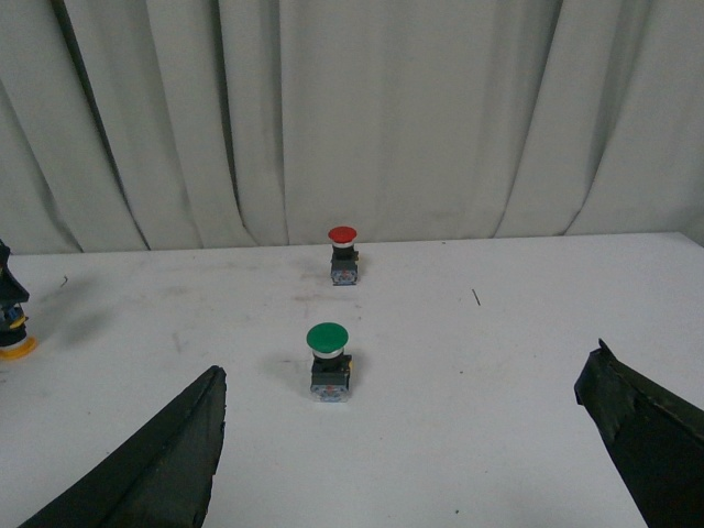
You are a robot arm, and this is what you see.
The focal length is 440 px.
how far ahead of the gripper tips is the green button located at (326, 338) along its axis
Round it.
About 0.24 meters, forward only.
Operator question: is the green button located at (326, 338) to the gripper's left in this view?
Yes.
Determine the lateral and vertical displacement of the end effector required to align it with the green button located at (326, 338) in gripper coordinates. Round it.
Go 0.03 meters left and 0.18 meters down.
